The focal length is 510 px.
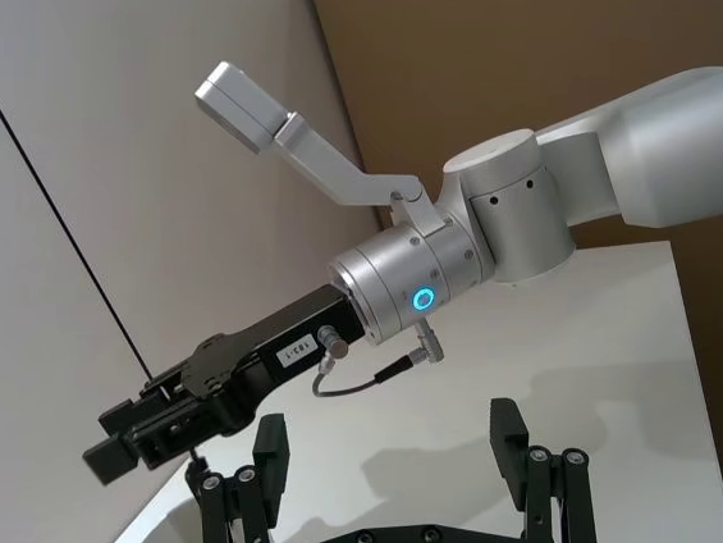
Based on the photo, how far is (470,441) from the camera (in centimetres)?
48.5

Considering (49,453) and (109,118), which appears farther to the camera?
(109,118)

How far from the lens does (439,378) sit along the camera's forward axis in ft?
1.925

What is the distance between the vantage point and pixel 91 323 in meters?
0.483

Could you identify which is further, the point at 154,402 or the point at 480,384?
the point at 480,384

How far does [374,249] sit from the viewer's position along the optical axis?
28.9 cm

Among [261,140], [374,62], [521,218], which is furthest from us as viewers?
[374,62]

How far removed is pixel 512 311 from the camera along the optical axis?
69.1 centimetres

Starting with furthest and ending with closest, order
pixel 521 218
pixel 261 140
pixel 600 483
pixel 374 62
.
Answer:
1. pixel 374 62
2. pixel 600 483
3. pixel 521 218
4. pixel 261 140

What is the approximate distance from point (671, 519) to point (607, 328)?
0.887 ft

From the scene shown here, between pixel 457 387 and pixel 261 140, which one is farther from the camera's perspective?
pixel 457 387

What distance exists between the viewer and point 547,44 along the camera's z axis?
68.6cm

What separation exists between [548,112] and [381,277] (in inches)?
22.63

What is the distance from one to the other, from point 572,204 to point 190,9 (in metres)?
0.545

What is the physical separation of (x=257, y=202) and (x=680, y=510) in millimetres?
579

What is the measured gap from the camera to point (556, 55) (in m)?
0.688

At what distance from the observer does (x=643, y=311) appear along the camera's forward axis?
61.3 centimetres

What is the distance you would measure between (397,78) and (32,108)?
531mm

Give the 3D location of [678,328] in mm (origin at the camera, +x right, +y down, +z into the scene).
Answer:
(357, 64, 562)

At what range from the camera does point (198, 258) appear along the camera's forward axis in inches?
23.96

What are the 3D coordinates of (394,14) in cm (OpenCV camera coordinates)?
(5.1, -39.4, 75.9)

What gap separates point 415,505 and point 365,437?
0.103m

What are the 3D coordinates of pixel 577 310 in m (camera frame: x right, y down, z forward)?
(0.282, 0.051, 0.655)
